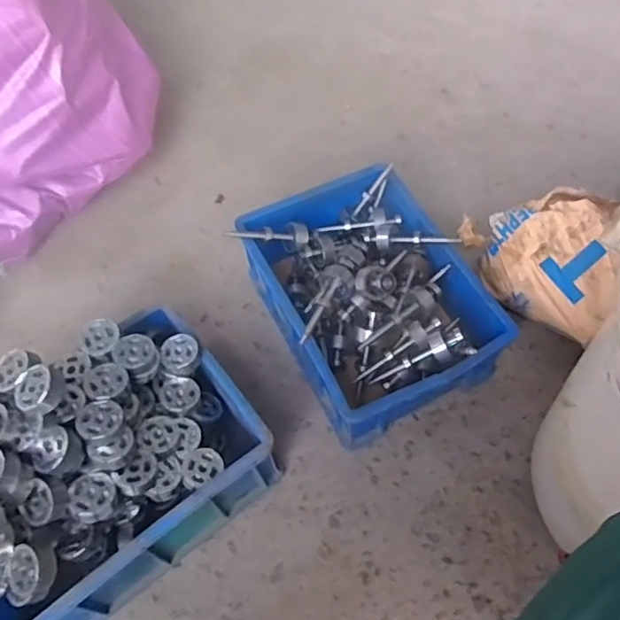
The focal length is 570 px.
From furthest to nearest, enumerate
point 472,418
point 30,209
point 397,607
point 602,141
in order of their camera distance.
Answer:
point 602,141 → point 30,209 → point 472,418 → point 397,607

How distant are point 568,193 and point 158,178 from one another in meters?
0.792

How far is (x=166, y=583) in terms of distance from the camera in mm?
801

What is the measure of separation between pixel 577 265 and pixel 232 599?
2.264 feet

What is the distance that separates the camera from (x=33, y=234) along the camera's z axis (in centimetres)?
107.1

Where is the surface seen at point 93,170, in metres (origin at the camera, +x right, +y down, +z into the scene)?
(-0.382, -0.251, 1.073)

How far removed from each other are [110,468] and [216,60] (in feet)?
3.455

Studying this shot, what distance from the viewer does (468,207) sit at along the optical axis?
1127 mm

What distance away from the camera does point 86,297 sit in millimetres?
1065

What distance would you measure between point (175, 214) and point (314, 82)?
18.89 inches

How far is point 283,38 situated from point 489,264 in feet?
2.821

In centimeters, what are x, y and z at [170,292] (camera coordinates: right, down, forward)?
(-24.7, -3.2, 107.1)

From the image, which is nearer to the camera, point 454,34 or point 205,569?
point 205,569

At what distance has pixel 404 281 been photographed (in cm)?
93.2

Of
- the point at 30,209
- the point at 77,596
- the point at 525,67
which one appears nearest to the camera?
the point at 77,596

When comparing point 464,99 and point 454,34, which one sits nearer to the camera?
point 464,99

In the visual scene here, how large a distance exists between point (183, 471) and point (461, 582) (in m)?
0.408

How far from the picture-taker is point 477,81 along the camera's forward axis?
4.359 ft

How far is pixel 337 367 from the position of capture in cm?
93.7

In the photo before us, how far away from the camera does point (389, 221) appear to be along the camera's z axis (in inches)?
37.95

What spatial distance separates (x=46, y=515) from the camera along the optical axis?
0.680 metres

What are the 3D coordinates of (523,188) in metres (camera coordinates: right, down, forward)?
(0.448, -0.256, 1.159)

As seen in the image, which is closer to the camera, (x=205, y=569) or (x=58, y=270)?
(x=205, y=569)
